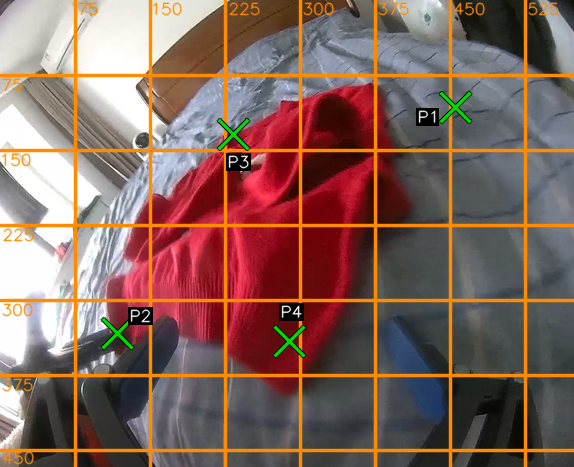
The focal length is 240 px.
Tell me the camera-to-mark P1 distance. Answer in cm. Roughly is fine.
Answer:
16 centimetres
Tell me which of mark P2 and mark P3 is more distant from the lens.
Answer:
mark P3
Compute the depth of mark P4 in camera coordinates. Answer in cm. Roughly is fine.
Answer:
12 centimetres
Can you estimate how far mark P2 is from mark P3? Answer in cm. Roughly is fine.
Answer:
35 centimetres
